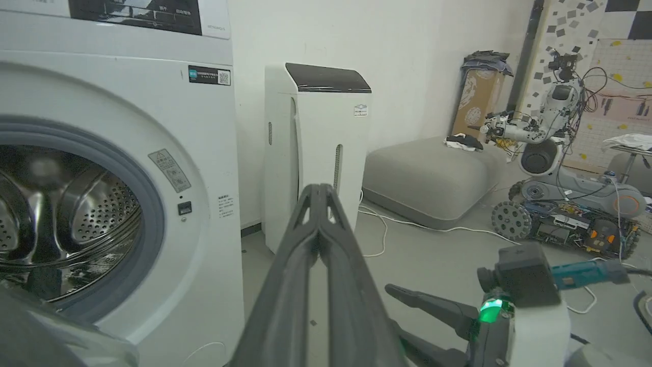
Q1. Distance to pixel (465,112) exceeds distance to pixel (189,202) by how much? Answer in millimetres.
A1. 1634

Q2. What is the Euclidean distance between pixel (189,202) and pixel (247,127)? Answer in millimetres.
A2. 635

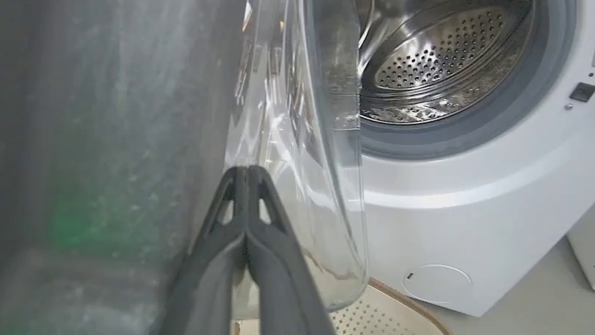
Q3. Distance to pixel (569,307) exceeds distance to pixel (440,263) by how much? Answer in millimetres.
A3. 176

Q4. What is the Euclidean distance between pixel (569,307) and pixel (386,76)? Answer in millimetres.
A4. 644

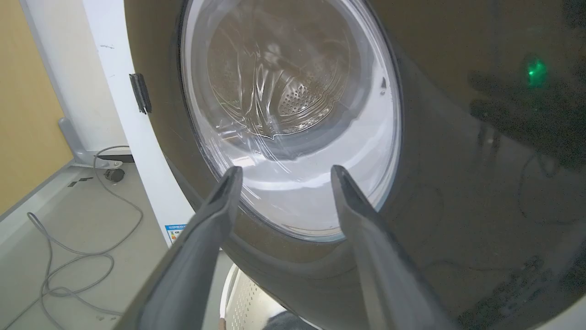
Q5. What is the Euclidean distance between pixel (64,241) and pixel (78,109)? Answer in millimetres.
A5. 535

